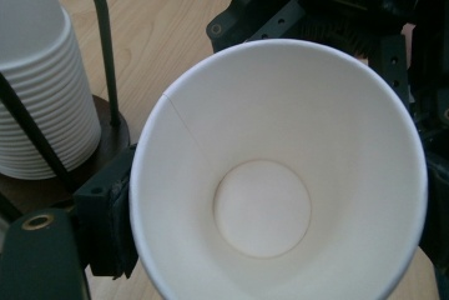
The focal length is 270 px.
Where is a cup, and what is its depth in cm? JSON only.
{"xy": [278, 174], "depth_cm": 11.8}
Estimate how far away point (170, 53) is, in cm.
31.5
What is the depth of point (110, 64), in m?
0.181
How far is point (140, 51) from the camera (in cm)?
30.4
